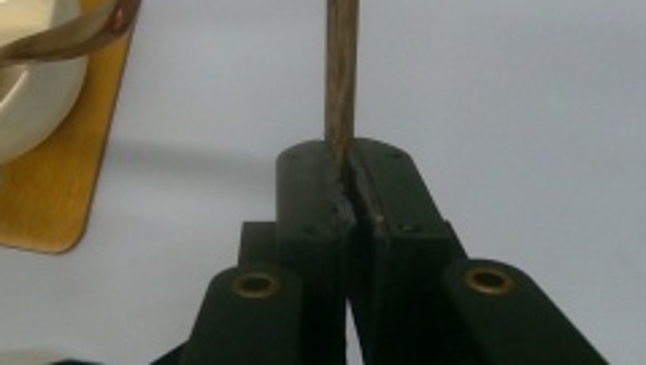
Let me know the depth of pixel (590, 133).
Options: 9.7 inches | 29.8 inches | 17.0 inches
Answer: 9.7 inches
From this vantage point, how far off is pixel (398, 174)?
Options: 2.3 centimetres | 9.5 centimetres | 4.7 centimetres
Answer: 9.5 centimetres
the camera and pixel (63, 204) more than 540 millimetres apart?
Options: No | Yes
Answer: No
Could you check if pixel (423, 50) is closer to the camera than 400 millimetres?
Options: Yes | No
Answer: Yes
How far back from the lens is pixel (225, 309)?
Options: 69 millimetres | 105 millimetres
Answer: 69 millimetres
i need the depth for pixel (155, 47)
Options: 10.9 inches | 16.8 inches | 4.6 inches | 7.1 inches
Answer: 10.9 inches
